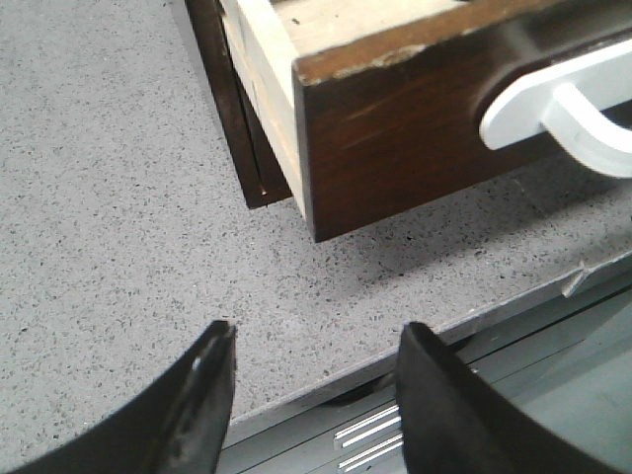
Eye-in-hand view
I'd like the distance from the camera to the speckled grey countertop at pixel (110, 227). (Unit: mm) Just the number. 325
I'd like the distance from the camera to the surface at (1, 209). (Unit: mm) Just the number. 337
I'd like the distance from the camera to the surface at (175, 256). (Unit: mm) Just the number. 311
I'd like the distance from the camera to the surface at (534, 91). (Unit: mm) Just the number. 137
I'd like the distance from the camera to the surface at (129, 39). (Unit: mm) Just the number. 433
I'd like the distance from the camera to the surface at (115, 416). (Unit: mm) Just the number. 74
